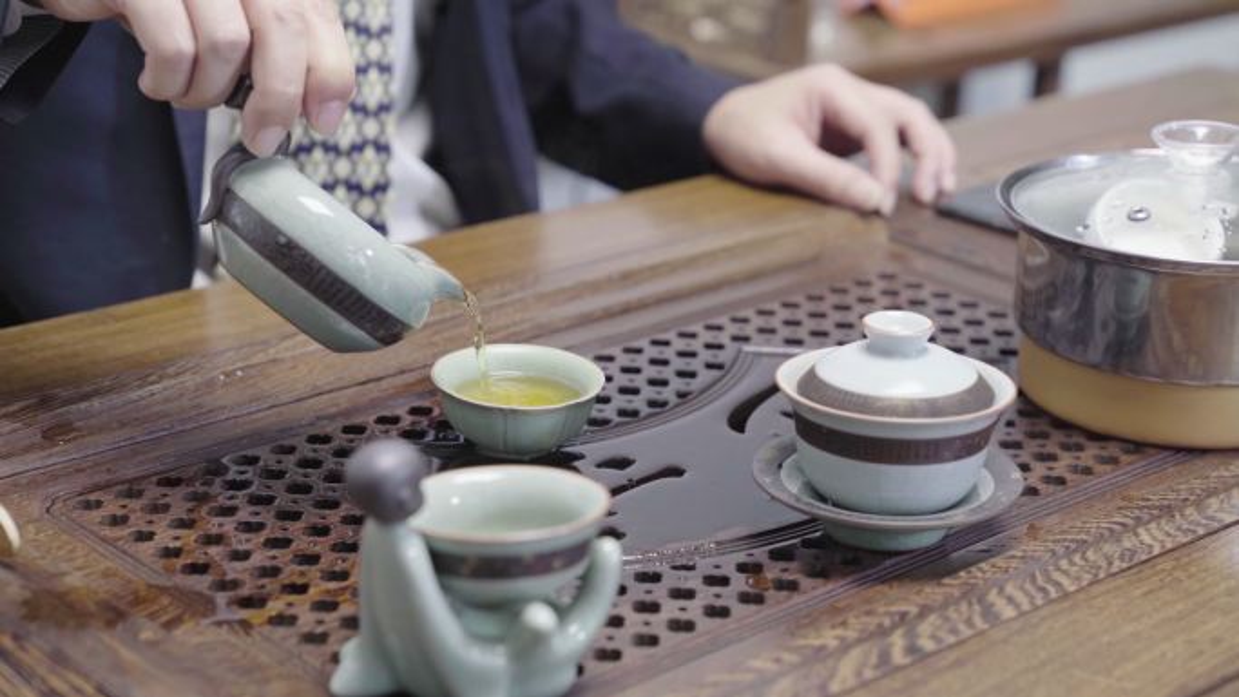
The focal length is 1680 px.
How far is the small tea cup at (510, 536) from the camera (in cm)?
77.7
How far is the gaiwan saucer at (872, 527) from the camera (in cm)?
96.7
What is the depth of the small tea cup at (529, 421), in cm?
106.7
